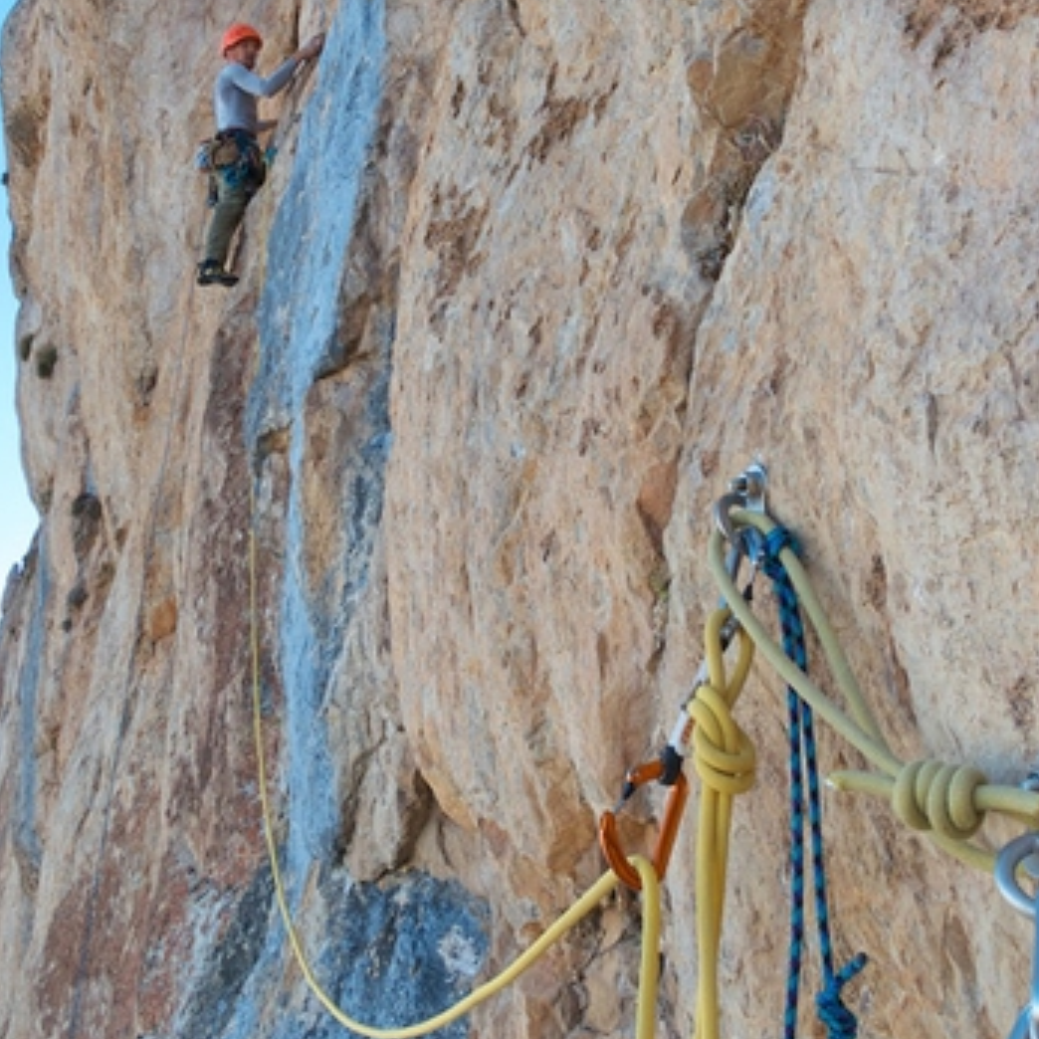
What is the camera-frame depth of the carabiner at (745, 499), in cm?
282.0
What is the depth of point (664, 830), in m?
2.82
